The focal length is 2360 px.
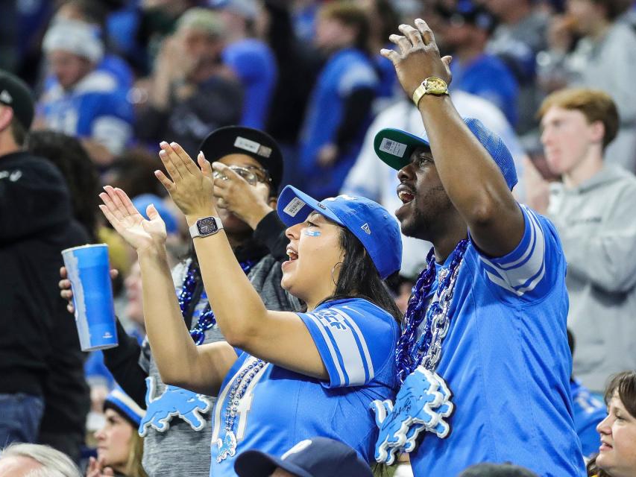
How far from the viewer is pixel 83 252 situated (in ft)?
28.7

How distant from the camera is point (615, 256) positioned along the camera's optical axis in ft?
37.8

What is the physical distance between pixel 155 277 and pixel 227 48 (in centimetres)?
1345

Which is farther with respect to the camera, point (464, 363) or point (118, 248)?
point (118, 248)

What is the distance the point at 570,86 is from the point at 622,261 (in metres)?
6.79

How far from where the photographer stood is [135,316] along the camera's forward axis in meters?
13.7

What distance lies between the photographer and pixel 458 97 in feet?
48.4

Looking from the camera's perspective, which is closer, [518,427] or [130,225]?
[518,427]

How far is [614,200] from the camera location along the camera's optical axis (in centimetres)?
1196

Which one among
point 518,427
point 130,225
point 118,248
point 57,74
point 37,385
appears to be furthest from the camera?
point 57,74

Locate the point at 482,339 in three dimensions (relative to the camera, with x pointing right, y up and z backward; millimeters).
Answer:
(475, -293, -6840)

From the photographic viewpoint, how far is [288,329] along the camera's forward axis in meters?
7.11

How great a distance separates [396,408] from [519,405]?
0.56 meters

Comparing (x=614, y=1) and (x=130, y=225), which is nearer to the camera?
(x=130, y=225)

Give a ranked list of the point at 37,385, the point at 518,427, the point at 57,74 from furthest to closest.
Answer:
the point at 57,74, the point at 37,385, the point at 518,427

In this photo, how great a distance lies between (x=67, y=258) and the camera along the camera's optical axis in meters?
8.81

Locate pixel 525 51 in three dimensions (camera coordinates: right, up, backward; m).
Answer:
(1.75, 1.58, -19.91)

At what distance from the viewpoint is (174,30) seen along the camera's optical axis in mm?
23468

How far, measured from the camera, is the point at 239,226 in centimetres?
920

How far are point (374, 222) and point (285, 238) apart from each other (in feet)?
2.80

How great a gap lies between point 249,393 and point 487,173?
1.51m

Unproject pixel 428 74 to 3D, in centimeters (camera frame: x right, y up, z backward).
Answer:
(32, 47, -675)

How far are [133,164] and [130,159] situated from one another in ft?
0.39
